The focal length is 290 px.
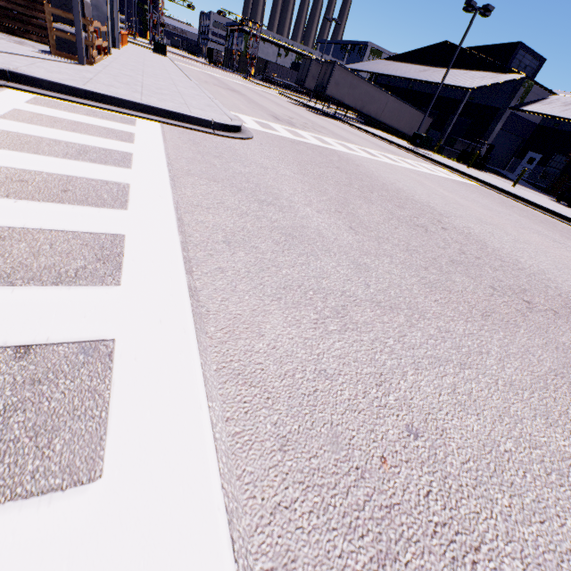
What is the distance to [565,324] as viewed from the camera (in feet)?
13.5

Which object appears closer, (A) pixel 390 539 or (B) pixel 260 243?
(A) pixel 390 539

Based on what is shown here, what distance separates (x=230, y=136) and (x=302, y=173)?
2563 millimetres

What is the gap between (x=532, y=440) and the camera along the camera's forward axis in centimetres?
219

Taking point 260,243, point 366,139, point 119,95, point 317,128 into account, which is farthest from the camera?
point 366,139

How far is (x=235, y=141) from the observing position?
7.89 metres

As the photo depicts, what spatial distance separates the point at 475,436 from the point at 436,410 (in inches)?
11.3

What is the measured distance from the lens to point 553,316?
4.23 metres

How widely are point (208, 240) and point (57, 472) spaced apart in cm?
239

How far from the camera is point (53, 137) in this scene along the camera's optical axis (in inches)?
174

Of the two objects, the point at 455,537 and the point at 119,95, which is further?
the point at 119,95

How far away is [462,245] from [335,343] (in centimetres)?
486

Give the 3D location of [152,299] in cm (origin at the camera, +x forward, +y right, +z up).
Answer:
(227, -106, -11)

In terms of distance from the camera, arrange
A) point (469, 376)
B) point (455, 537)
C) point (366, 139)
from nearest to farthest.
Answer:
point (455, 537)
point (469, 376)
point (366, 139)

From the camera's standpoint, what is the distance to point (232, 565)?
1.19 m

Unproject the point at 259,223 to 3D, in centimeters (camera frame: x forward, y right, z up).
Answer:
(399, -37, 87)

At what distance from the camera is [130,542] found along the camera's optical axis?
3.82 ft

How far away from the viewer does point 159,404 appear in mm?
1634

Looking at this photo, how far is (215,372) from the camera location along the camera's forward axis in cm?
190

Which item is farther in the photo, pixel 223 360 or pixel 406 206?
pixel 406 206

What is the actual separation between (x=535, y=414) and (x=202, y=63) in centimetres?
7401

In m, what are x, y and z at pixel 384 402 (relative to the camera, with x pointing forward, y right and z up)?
(2.09, 0.72, -0.86)

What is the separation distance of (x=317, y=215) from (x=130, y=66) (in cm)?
1485
